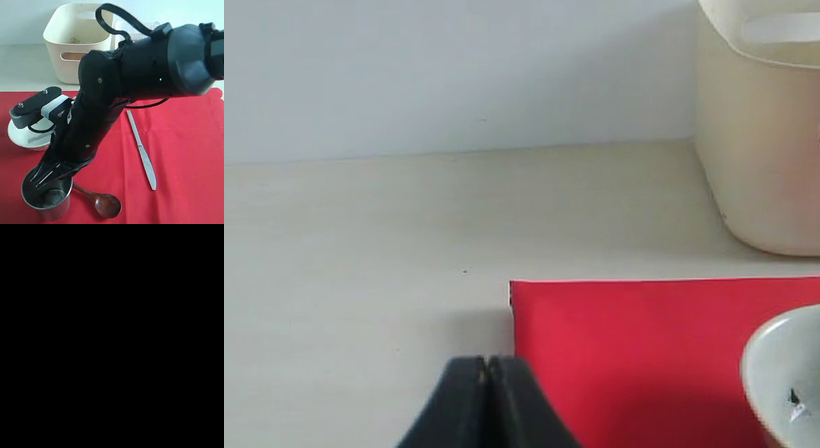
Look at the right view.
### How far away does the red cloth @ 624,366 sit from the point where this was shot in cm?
38.2 cm

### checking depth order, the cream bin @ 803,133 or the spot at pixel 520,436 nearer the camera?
The spot at pixel 520,436

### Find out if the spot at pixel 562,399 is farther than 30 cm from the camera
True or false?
True

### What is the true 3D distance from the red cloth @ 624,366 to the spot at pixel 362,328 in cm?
17.5 cm

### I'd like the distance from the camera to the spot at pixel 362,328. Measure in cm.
44.3 cm

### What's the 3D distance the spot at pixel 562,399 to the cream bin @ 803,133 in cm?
22.7 cm

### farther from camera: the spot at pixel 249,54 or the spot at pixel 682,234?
The spot at pixel 249,54

